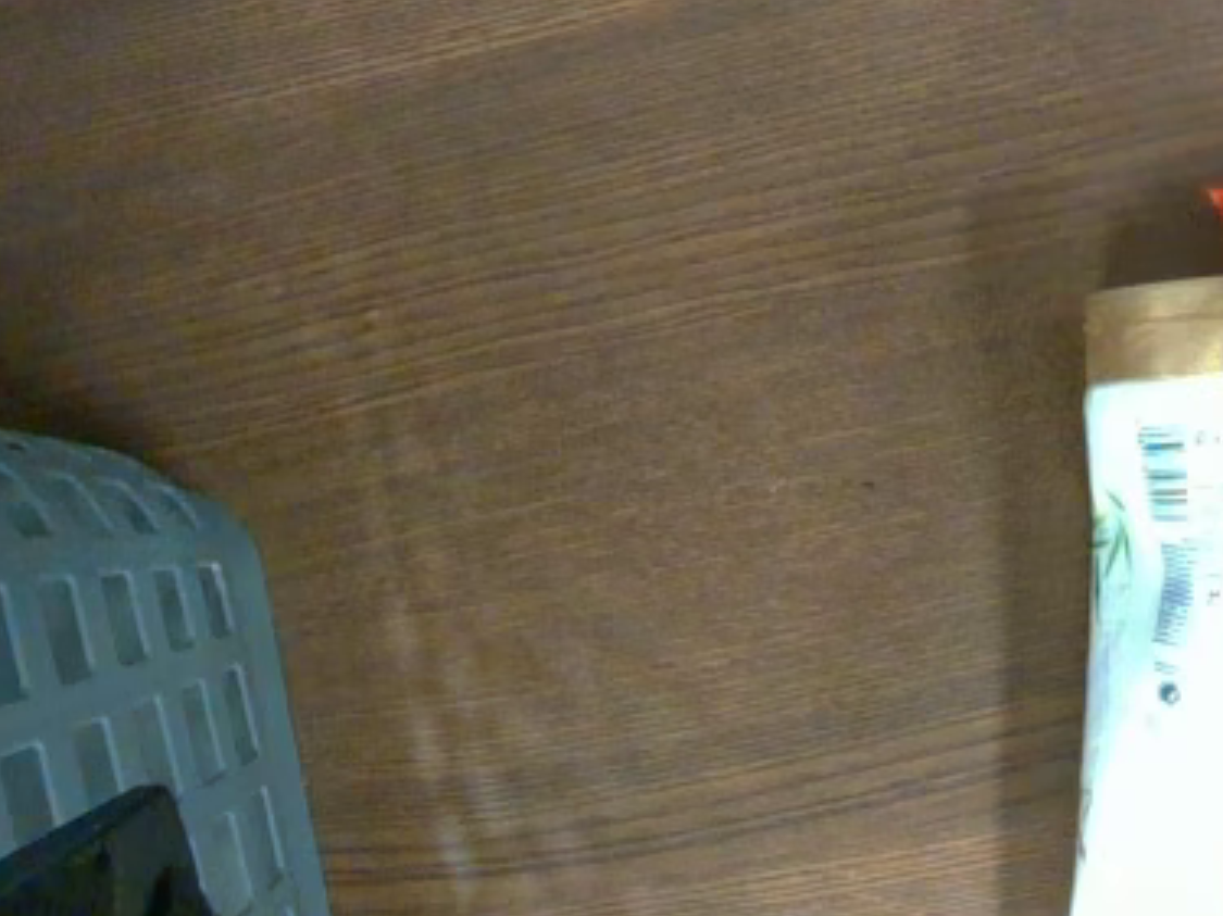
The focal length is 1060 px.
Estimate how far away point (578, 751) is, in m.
0.351
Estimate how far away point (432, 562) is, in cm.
35.7
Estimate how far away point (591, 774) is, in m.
0.351
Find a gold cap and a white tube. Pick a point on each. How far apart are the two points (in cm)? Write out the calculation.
Gold cap: at (1169, 330), depth ≈ 29.3 cm
White tube: at (1185, 702), depth ≈ 29.6 cm
Offset in the image plane ≈ 10.4 cm
Depth offset = 29.6 - 29.3 = 0.3 cm
Total distance = sqrt(offset in the image plane^2 + depth offset^2) = sqrt(10.4^2 + 0.3^2) = 10.4 cm
